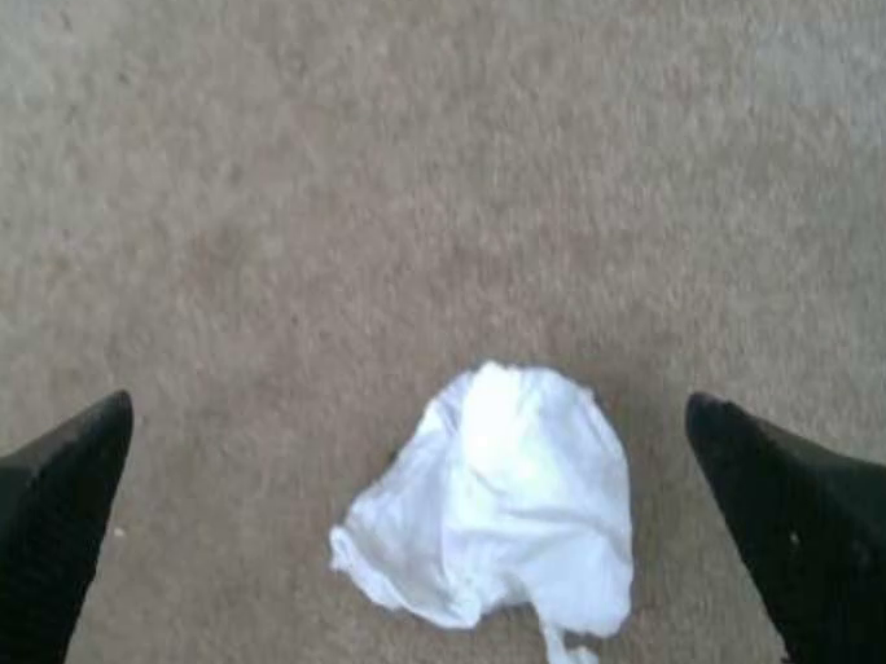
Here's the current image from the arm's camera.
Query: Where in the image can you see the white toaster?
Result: I can't see the white toaster here.
